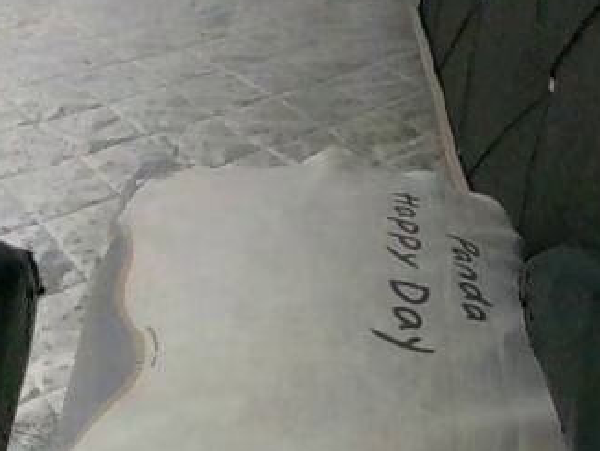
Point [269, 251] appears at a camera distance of 0.454 metres.
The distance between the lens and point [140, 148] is 0.838 metres.
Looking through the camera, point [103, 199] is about 0.754 metres away.
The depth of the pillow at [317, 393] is 0.359 metres.
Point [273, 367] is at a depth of 0.373 metres.
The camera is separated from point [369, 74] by 1.042 metres.
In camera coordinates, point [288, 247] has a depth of 0.457 metres.
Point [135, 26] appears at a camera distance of 1.109 metres.
